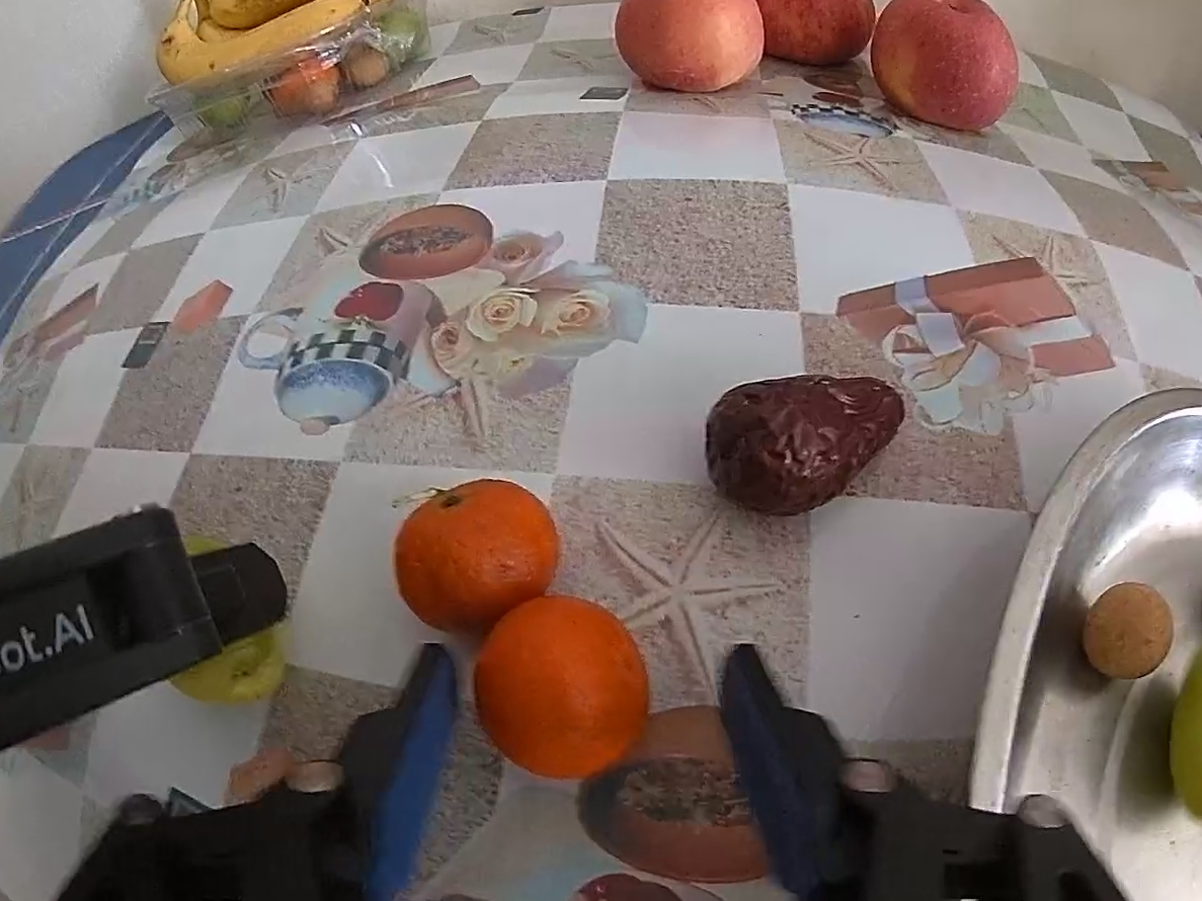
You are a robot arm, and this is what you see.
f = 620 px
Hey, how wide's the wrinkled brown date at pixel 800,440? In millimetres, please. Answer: 31 mm
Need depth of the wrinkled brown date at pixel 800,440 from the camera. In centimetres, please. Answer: 12.8 cm
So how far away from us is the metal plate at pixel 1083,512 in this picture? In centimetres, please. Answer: 10.9 cm
